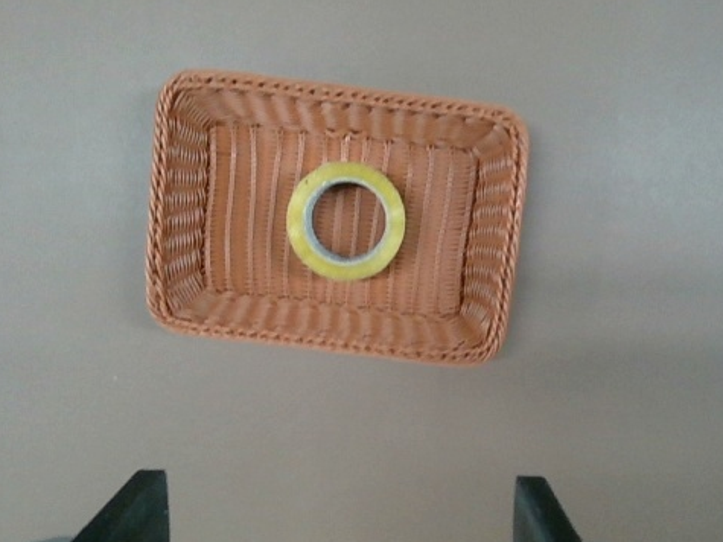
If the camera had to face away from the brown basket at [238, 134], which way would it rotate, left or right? Right.
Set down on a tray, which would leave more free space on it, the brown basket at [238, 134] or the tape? The tape.
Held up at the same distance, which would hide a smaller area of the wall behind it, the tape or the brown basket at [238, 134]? The tape.
